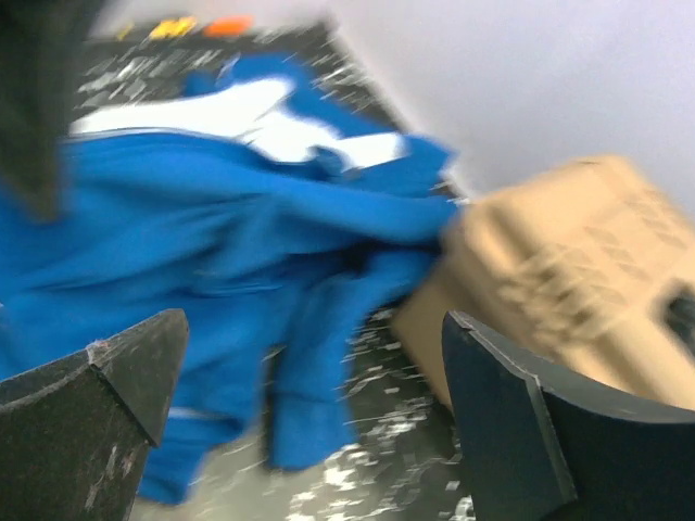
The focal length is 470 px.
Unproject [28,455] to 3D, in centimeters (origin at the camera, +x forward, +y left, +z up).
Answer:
(7.0, 4.9, -3.0)

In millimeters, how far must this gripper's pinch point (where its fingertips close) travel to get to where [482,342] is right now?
58

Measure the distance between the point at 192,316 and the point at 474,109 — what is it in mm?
520

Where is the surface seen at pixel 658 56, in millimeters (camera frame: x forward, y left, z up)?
(501, -327, 214)

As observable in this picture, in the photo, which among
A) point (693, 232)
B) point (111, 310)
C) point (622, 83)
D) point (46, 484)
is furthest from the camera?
point (622, 83)

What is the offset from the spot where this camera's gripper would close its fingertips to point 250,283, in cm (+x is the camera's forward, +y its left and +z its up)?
(20.7, 6.2, 0.1)

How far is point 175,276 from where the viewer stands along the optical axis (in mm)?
289

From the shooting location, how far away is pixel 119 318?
0.279 m

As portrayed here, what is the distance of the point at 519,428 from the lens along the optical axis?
89mm

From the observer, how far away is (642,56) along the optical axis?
0.512m

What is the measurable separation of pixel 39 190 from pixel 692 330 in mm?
423

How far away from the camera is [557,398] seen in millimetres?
75

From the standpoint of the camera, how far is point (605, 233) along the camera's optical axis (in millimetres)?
373

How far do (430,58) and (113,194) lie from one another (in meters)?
0.599

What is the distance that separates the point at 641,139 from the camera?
534 millimetres

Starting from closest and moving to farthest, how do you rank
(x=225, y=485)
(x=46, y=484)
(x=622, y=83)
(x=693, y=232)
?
(x=46, y=484)
(x=225, y=485)
(x=693, y=232)
(x=622, y=83)

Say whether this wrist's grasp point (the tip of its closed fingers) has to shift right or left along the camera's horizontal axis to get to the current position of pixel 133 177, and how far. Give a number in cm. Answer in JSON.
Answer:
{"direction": "left", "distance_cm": 9.0}

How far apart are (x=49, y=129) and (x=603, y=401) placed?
8.21 inches

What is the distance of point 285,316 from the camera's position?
402 mm

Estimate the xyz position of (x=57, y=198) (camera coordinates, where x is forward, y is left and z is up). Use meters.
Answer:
(0.202, 0.127, 0.027)

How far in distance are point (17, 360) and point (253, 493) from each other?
205mm

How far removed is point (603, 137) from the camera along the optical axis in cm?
56.2

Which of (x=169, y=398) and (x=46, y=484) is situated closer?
(x=46, y=484)

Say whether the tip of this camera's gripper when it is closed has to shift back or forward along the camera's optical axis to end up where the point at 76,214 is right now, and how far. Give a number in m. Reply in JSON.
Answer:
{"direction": "forward", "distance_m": 0.071}

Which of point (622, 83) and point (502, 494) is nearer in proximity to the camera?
point (502, 494)

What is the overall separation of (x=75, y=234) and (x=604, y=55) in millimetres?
569
